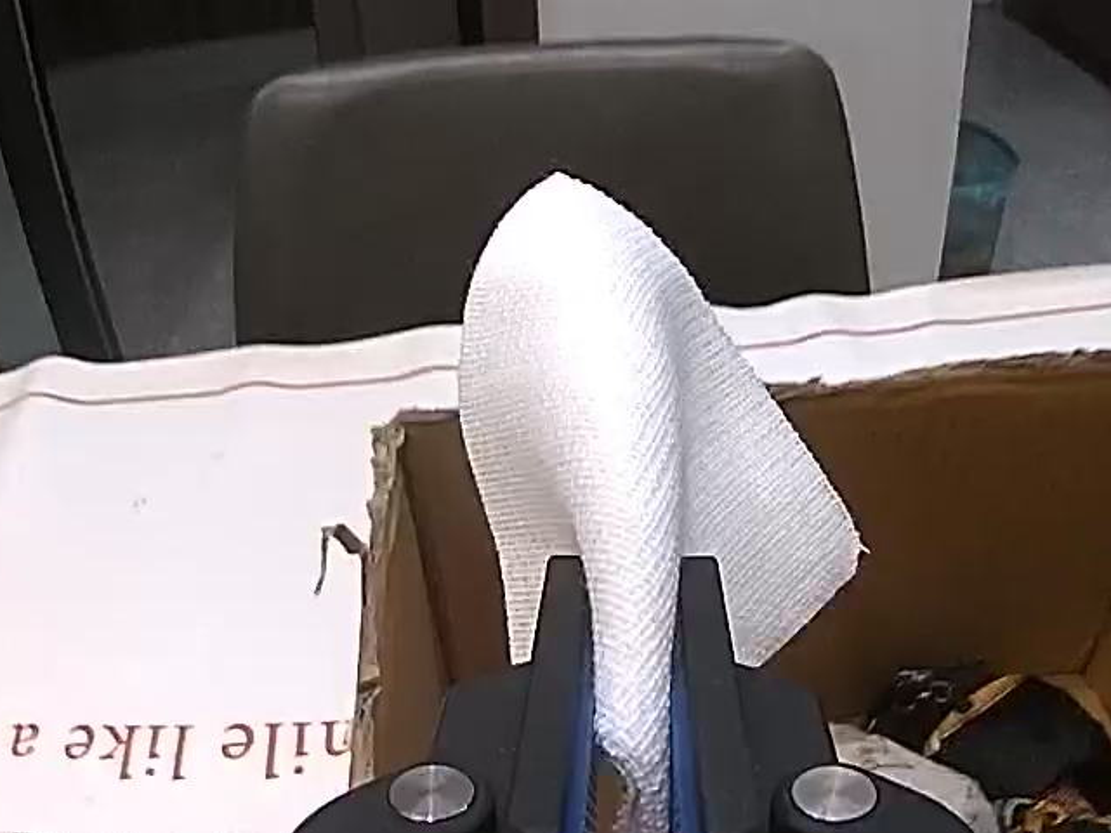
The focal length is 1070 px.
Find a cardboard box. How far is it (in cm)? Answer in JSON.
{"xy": [1108, 519], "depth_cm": 30.8}
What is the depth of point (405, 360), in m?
0.546
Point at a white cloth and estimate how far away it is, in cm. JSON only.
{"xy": [625, 441], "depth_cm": 12.8}
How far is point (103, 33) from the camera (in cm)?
301.4
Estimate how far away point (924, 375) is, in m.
0.273
